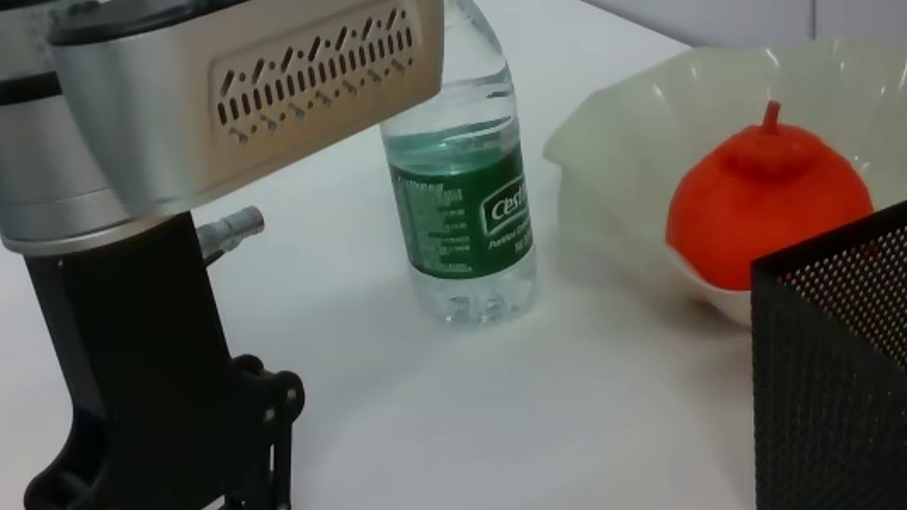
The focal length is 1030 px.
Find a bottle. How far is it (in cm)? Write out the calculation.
Position in the image: (451, 147)
Opposite edges: (381, 133), (516, 115)
Apparent span = √((516 − 381)² + (133 − 115)²) = 136 px
Physical span ≈ 5.8 cm
Distance from the camera = focal length × physical span / apparent span = 1030 × 5.8 / 136 = 43.9 cm
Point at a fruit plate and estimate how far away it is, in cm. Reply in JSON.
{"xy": [625, 150], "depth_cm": 51.3}
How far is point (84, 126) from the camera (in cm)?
24.8
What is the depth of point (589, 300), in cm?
47.3
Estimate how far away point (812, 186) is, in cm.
42.0
